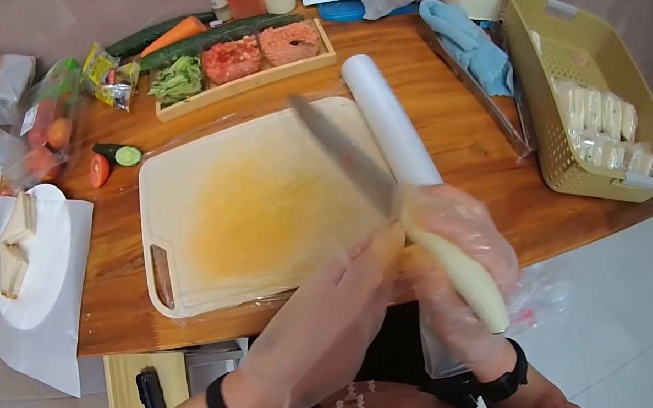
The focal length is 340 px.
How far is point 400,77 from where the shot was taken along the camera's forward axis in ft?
1.570

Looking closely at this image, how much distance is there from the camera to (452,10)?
0.455 meters

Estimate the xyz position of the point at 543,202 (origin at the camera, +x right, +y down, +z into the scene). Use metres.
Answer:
(0.291, -0.009, 0.388)

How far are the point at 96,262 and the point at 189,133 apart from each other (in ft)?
0.785

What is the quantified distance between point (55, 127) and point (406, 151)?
0.575m

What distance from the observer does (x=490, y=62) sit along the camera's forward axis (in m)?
0.436

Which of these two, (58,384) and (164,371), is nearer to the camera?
(58,384)

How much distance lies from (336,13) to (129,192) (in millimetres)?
448

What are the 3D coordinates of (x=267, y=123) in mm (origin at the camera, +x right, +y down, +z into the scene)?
(-78, -108, 440)

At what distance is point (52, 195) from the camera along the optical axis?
43.3cm

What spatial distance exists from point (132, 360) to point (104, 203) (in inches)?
16.18

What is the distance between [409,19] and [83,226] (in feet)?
2.065

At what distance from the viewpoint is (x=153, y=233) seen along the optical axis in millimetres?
410

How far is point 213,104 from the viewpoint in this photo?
0.475 m

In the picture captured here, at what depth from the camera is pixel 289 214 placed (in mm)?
401

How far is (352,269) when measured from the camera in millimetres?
215

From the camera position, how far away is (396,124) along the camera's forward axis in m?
0.397

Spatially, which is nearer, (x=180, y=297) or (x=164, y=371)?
(x=180, y=297)

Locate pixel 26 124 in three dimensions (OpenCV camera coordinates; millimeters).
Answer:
(-530, -161, 417)

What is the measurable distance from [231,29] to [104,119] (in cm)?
28.8
